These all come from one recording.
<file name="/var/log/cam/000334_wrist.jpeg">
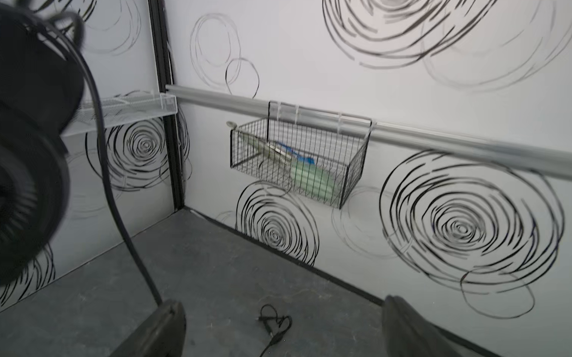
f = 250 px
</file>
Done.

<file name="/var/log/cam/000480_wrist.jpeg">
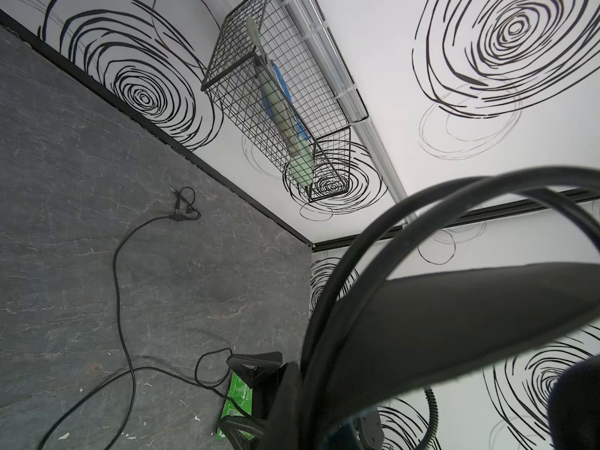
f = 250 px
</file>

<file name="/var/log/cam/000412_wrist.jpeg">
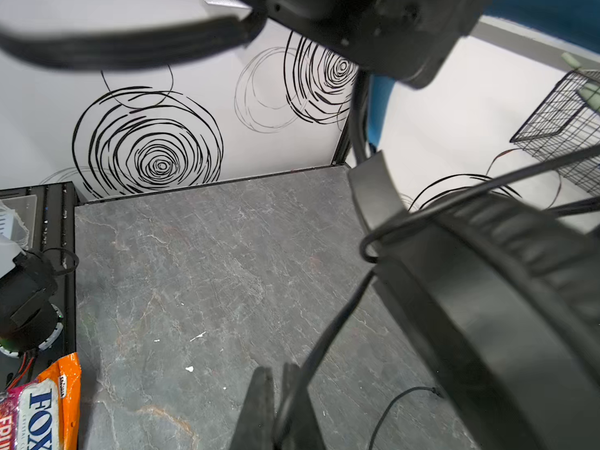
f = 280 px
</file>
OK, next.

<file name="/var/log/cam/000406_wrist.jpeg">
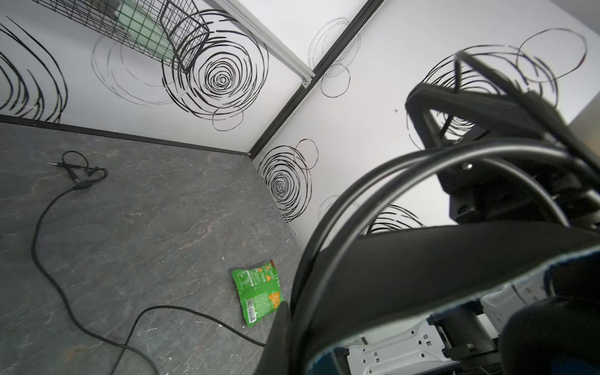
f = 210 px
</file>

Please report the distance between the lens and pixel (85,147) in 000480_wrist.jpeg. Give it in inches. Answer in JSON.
{"value_in": 18.4}
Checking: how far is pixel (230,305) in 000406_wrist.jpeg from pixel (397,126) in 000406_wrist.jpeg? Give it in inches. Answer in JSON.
{"value_in": 27.3}
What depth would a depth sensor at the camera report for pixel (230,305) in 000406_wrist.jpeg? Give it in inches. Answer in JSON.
{"value_in": 19.7}
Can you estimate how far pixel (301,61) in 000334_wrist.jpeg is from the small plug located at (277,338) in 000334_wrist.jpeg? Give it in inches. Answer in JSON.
{"value_in": 23.3}
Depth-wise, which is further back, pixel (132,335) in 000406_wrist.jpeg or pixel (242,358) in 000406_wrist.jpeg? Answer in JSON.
{"value": "pixel (242,358) in 000406_wrist.jpeg"}
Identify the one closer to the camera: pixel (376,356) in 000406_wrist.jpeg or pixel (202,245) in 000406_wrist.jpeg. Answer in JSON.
{"value": "pixel (376,356) in 000406_wrist.jpeg"}
